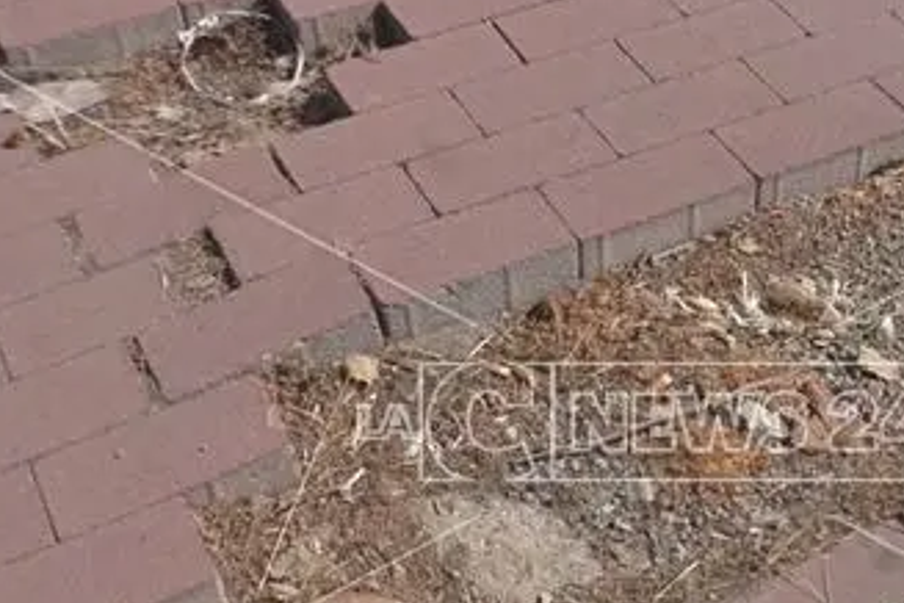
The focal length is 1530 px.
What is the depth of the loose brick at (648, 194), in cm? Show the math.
Endpoints: (570, 230), (746, 169)
Real size ≈ 31.9 cm
Size in pixels = √((746 - 570)² + (230 - 169)²) = 186 px
Distance = focal length × real size / size in pixels = 1530 × 31.9 / 186 = 262.4 cm
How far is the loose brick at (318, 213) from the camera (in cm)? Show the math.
Endpoints: (222, 252), (417, 191)
Real size ≈ 34.4 cm
Size in pixels = √((417 - 222)² + (252 - 191)²) = 204 px
Distance = focal length × real size / size in pixels = 1530 × 34.4 / 204 = 258.0 cm
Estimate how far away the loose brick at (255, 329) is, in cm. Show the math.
Endpoints: (149, 369), (357, 278)
Real size ≈ 35.9 cm
Size in pixels = √((357 - 149)² + (369 - 278)²) = 227 px
Distance = focal length × real size / size in pixels = 1530 × 35.9 / 227 = 242.0 cm
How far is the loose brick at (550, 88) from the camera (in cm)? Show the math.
Endpoints: (467, 112), (635, 63)
Real size ≈ 32.2 cm
Size in pixels = √((635 - 467)² + (112 - 63)²) = 175 px
Distance = focal length × real size / size in pixels = 1530 × 32.2 / 175 = 281.5 cm
